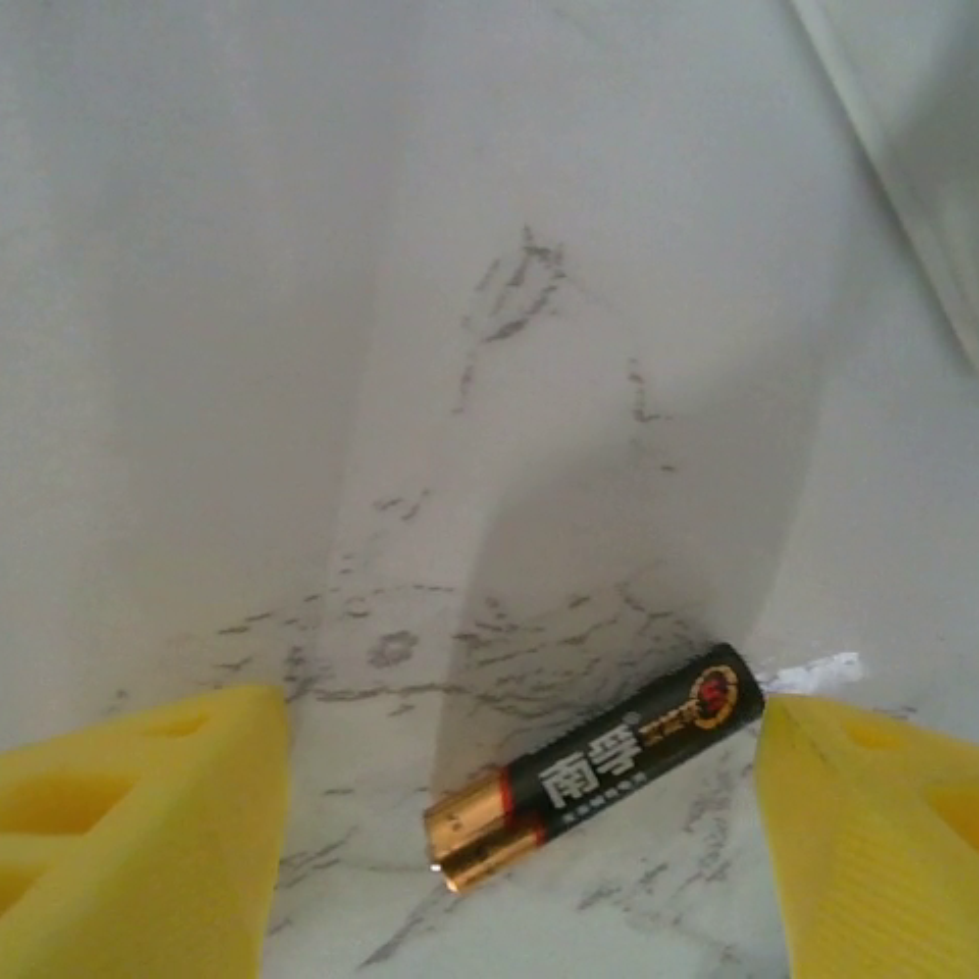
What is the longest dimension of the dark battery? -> 4.4 cm
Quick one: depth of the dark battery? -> 9.4 cm
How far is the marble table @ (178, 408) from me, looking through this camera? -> 8.5 cm
